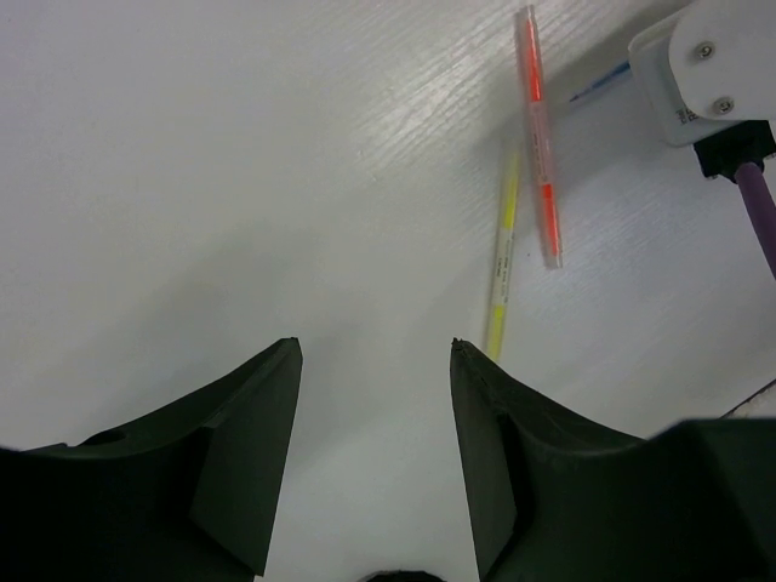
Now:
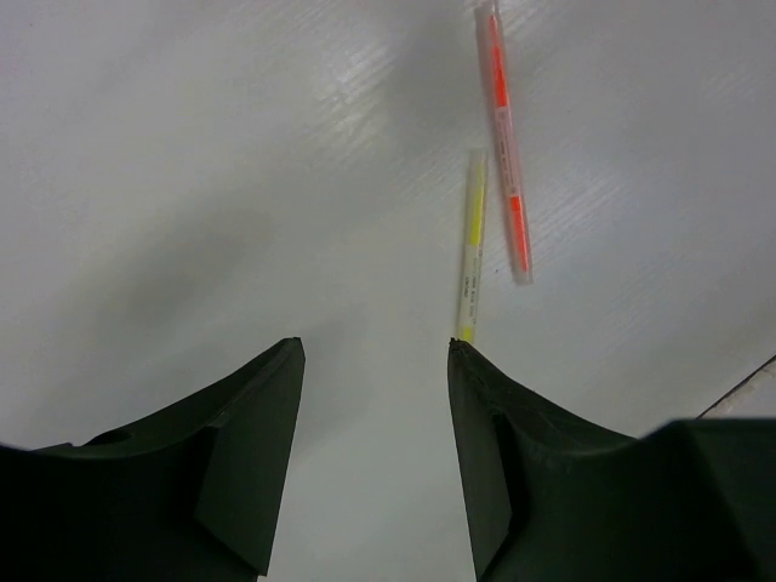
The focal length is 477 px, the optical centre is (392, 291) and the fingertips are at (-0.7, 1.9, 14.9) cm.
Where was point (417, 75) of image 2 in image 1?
[459, 73]
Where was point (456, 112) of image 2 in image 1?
[494, 106]
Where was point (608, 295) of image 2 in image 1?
[636, 283]
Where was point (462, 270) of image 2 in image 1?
[495, 252]
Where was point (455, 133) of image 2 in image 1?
[492, 125]
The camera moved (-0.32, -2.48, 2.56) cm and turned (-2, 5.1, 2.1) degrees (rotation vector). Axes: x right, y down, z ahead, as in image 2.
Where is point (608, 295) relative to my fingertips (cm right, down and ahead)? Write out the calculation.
In image 1: (636, 283)
Lens distortion: small
Without the rotation = (636, 283) rotated by (2, -5.1, -2.1) degrees = (584, 259)
Disparity in y = 259 − 295 = -36 px
Pixels from centre = 259 − 291 = -32 px
Depth = (focal length × move down − pixels from centre × move ahead) / disparity = (477 × (-2.48) − (-32) × 2.56) / (-36) = (-1182.96 − (-81.92)) / (-36) = -1101.04 / (-36) = 30.6 cm
Right of the camera = (x − centre x) × depth / focal length = (608 − 392) × 30.6 / 477 = 13.9 cm
Down from the camera = (y − centre y) × depth / focal length = (295 − 291) × 30.6 / 477 = 0.3 cm
From the fingertips = (right, down, depth) − fingertips = (13.9, 0.3, 30.6) − (-0.7, 1.9, 14.9) = (14.6, -1.6, 15.7) cm
Would the fingertips close on that exact spot? no
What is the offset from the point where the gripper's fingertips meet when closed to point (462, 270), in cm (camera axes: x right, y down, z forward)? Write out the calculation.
In image 1: (495, 252)
Lens distortion: small
Without the rotation = (495, 252) rotated by (2, -5.1, -2.1) degrees = (450, 233)
Disparity in y = 233 − 270 = -37 px
Pixels from centre = 233 − 291 = -58 px
Depth = (focal length × move down − pixels from centre × move ahead) / disparity = (477 × (-2.48) − (-58) × 2.56) / (-37) = (-1182.96 − (-148.48)) / (-37) = -1034.48 / (-37) = 28.0 cm
Right of the camera = (x − centre x) × depth / focal length = (462 − 392) × 28.0 / 477 = 4.1 cm
Down from the camera = (y − centre y) × depth / focal length = (270 − 291) × 28.0 / 477 = -1.2 cm
From the fingertips = (right, down, depth) − fingertips = (4.1, -1.2, 28.0) − (-0.7, 1.9, 14.9) = (4.8, -3.1, 13.1) cm
Would the fingertips close on that exact spot? no
